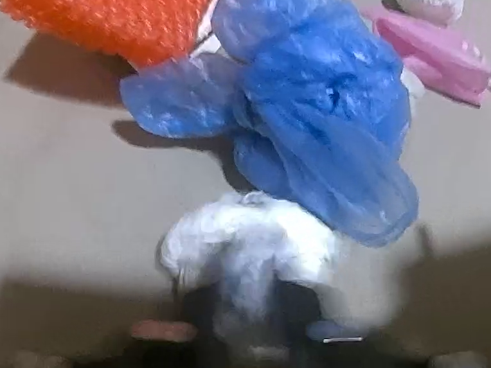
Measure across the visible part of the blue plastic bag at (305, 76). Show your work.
True span ≈ 7.8 cm
Endpoints: (251, 182), (346, 0)
Apparent span = sqrt((346 - 251)^2 + (182 - 0)^2) = 205 px
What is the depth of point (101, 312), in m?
0.138
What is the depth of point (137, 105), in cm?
15.4
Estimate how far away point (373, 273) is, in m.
0.156
